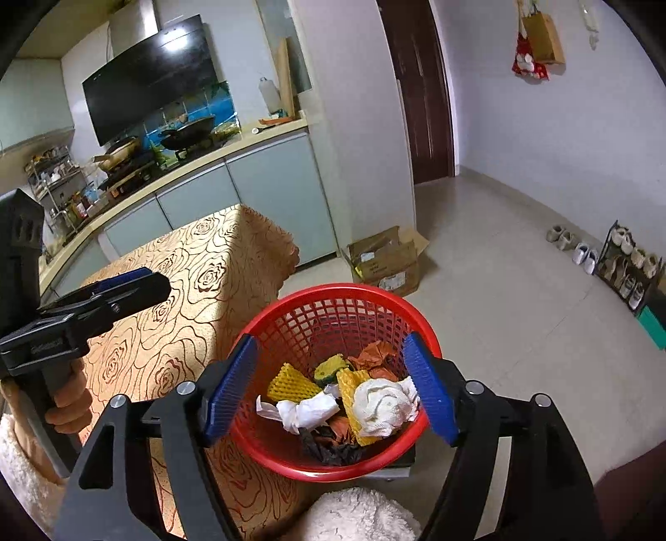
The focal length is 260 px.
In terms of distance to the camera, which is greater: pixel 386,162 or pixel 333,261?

Pixel 333,261.

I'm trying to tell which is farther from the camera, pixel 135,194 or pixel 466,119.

Pixel 466,119.

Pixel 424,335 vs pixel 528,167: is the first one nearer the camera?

Yes.

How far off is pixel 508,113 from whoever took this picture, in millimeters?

1191 millimetres.

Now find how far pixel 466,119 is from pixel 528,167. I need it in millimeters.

678 millimetres.

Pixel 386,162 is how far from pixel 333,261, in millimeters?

668 millimetres.

